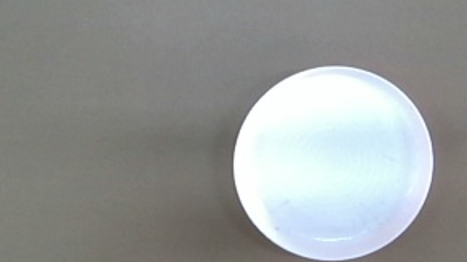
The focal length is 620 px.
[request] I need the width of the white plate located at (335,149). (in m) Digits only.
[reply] 0.185
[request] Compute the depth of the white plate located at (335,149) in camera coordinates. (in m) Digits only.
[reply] 0.589
